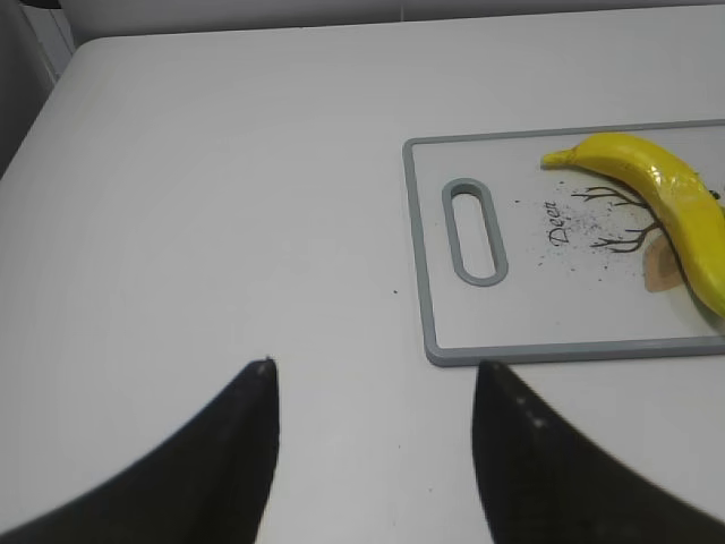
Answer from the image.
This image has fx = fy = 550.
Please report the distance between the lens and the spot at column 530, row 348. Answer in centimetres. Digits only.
36.8
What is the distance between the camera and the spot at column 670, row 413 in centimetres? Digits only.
34.5
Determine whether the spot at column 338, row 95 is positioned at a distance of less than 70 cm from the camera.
Yes
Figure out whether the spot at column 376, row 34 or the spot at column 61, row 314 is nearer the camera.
spot at column 61, row 314
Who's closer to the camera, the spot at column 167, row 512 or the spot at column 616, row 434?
spot at column 167, row 512
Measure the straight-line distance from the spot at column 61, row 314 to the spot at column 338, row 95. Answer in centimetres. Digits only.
32.2
